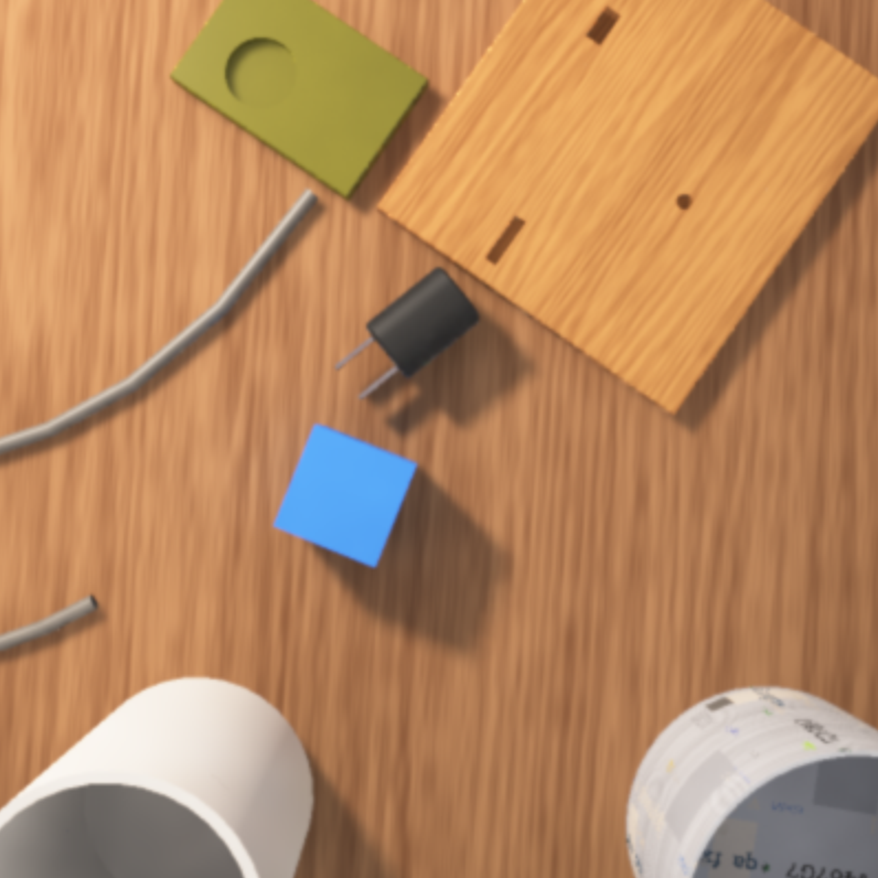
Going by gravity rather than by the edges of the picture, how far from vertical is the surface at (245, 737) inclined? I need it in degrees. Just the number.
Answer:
0
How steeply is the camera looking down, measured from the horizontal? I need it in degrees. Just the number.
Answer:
89
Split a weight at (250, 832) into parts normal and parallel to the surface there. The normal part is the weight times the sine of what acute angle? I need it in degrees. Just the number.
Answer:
0
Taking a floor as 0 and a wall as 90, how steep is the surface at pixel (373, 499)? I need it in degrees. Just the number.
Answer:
0
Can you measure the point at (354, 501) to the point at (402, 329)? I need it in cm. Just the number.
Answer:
6
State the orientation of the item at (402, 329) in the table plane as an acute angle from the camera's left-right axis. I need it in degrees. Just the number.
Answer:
39
